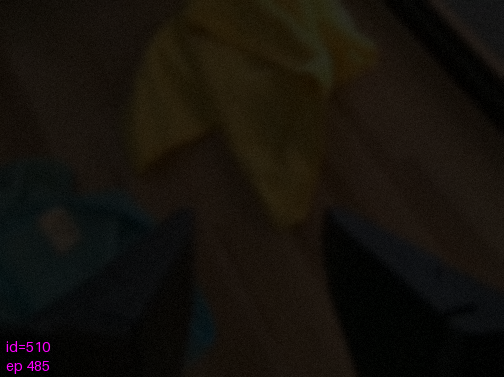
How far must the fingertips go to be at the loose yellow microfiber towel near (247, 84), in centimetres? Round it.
I'd put it at 27 cm.
